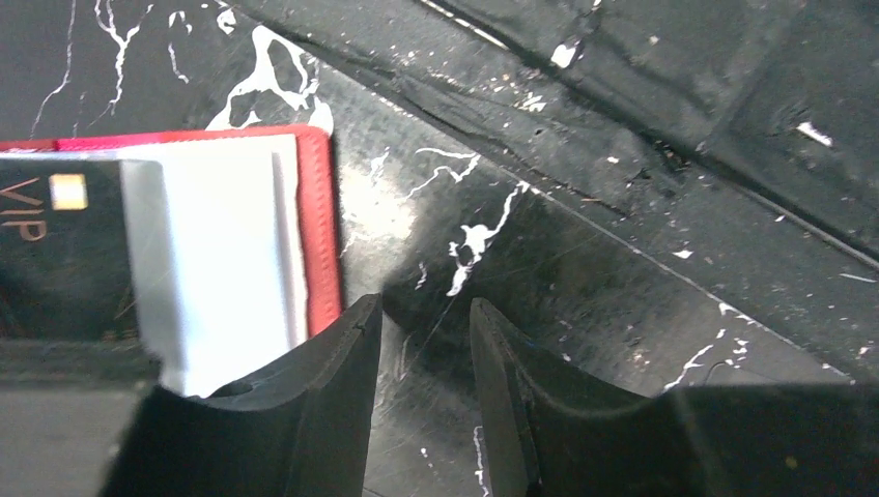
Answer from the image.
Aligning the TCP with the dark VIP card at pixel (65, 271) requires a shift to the left.
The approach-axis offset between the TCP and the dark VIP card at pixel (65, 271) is 0.2 inches.
